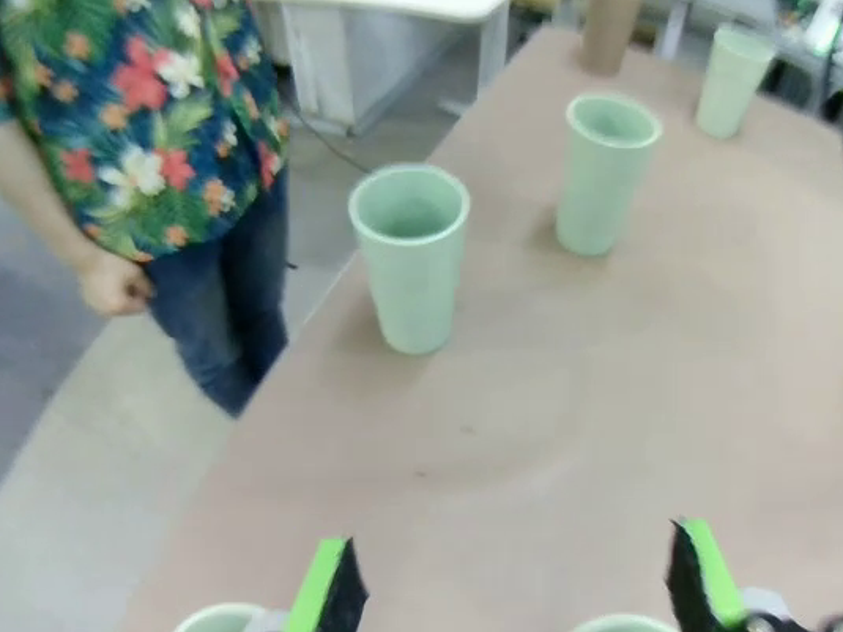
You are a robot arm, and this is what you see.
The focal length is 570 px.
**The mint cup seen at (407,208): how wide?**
That'd be about 75 mm.

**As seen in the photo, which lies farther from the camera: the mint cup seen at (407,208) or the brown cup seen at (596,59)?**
the brown cup

